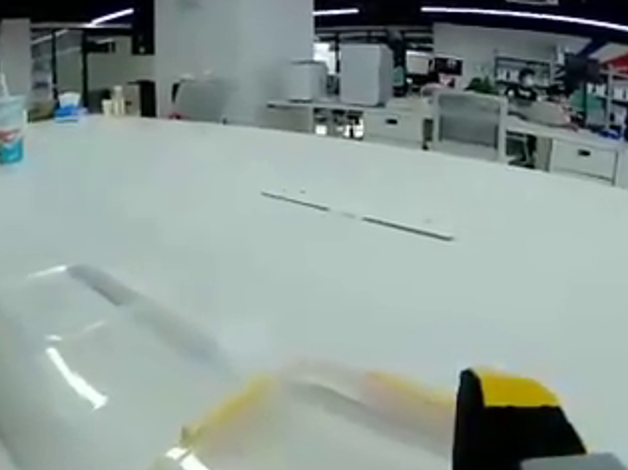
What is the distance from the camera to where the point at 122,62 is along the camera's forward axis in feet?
16.02

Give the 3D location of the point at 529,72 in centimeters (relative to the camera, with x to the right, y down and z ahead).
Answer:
(333.7, -222.8, 535.3)

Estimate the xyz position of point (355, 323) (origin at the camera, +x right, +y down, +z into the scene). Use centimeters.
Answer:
(3.4, 6.8, 32.1)

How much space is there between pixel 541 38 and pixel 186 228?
694.1 cm

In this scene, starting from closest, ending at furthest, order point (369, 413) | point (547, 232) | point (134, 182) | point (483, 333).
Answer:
point (369, 413), point (483, 333), point (547, 232), point (134, 182)

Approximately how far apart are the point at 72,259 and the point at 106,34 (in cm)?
584.1

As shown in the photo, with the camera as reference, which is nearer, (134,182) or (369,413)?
(369,413)

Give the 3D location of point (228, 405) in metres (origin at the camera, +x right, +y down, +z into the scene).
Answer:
(-0.045, 0.099, 0.226)

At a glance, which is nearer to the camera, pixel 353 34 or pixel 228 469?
pixel 228 469

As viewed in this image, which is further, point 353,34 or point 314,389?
point 353,34

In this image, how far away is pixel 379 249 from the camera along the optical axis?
0.46m

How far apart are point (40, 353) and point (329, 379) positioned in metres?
0.20

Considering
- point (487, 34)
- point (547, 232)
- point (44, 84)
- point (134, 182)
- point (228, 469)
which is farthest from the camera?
point (487, 34)

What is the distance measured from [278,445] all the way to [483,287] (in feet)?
0.85

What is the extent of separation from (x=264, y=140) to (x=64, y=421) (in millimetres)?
1037

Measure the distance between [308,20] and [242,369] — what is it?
3.72 meters

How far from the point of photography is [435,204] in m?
0.63

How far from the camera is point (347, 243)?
0.47m

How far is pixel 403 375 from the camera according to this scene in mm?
263

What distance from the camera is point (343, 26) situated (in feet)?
18.32

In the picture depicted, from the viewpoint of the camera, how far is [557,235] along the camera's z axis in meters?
0.52

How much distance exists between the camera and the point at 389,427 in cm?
21.8

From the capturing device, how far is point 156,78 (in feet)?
10.85
